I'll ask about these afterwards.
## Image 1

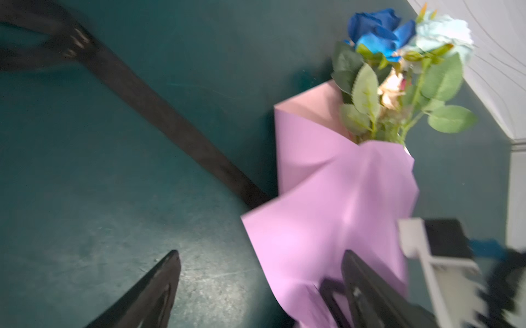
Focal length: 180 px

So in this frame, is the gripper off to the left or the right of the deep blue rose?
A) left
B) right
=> A)
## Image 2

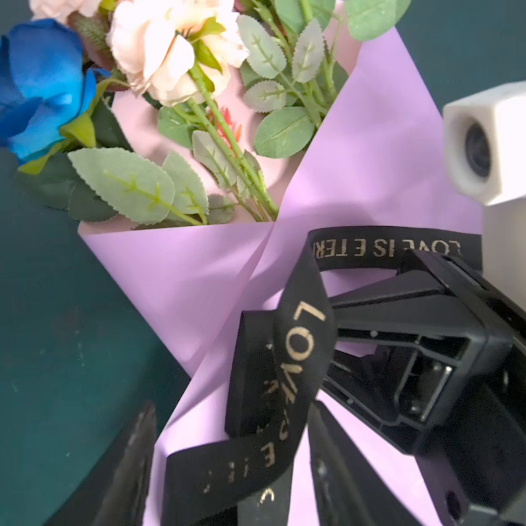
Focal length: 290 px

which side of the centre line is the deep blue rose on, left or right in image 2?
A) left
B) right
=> A)
